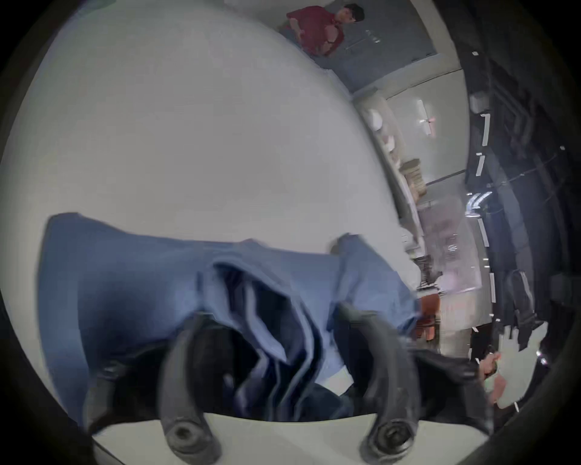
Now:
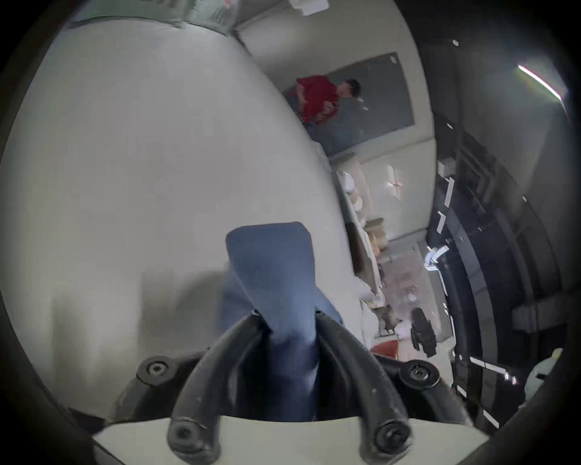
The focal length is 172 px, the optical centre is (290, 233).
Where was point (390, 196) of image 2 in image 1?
[424, 134]
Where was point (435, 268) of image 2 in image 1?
[476, 215]
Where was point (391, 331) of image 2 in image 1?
[432, 283]
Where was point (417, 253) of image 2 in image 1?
[457, 199]
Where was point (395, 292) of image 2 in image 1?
[435, 242]
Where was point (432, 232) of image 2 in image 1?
[471, 175]
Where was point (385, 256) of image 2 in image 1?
[424, 201]
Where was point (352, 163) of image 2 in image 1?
[377, 98]
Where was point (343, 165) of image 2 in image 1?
[367, 102]
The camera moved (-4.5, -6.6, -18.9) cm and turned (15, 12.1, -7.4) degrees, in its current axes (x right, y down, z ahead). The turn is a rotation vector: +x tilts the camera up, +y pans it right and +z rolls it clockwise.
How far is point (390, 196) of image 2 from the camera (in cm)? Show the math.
Same point in image 1: (424, 134)
Lens distortion: too large to triangulate
Depth ≈ 377.1 cm
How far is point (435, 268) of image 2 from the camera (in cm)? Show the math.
Same point in image 1: (476, 215)
Lens distortion: too large to triangulate
Depth ≈ 313.7 cm
